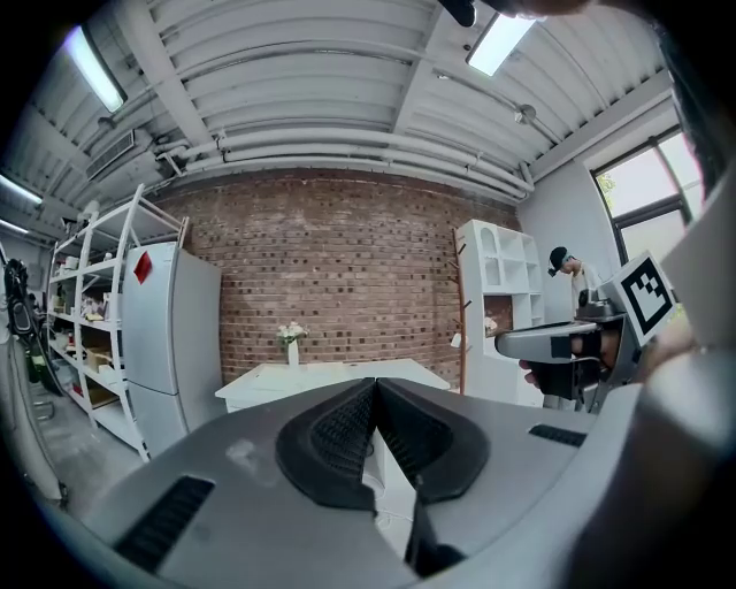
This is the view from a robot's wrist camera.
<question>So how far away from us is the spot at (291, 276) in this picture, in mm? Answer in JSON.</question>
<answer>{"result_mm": 1291}</answer>
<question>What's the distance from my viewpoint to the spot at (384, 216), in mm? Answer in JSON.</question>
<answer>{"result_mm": 1497}</answer>
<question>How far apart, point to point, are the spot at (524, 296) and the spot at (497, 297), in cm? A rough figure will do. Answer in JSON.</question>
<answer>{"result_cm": 29}</answer>
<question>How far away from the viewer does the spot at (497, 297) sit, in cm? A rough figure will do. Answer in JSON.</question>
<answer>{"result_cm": 161}</answer>
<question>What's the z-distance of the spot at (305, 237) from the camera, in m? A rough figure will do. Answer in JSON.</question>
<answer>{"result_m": 1.34}</answer>
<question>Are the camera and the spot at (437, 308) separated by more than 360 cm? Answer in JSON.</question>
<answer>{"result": false}</answer>
